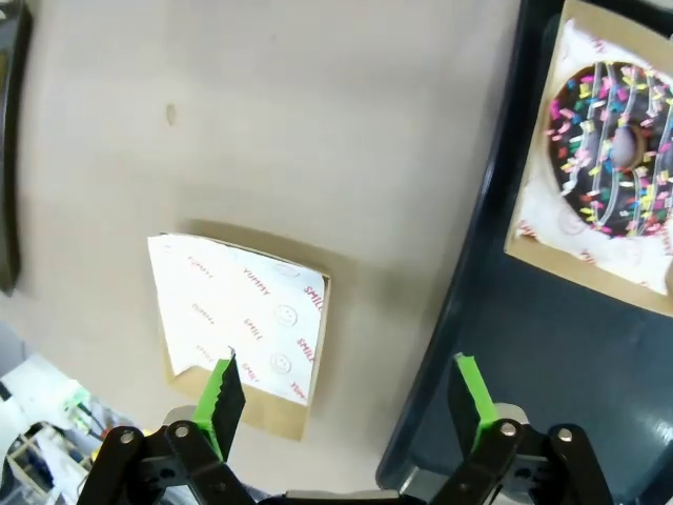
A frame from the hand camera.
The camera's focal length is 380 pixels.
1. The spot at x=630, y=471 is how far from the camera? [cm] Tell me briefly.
The distance from the camera to the spot at x=630, y=471 is 23.0 centimetres.
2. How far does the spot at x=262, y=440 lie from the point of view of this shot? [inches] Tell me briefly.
The spot at x=262, y=440 sits 12.9 inches from the camera.
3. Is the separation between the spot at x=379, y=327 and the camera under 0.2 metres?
no
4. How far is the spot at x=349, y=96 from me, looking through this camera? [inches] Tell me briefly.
In this image, the depth of the spot at x=349, y=96 is roughly 8.7 inches.
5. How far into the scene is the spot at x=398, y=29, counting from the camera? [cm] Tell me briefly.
Looking through the camera, the spot at x=398, y=29 is about 20.0 centimetres away.
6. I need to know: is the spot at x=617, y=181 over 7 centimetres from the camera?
yes
